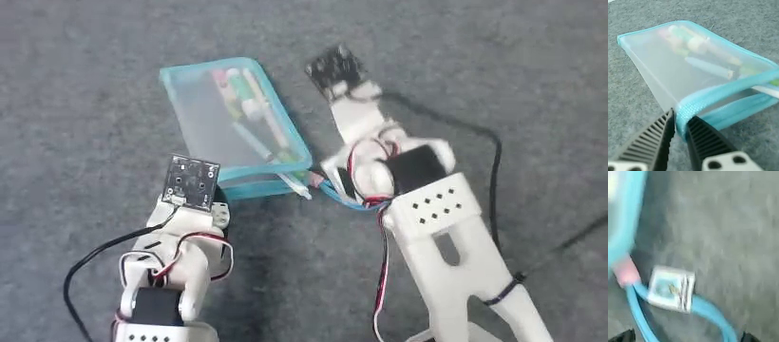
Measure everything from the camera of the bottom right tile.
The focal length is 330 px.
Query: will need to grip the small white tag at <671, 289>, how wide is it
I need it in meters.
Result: Roughly 0.031 m
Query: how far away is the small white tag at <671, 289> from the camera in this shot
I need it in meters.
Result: Roughly 0.231 m
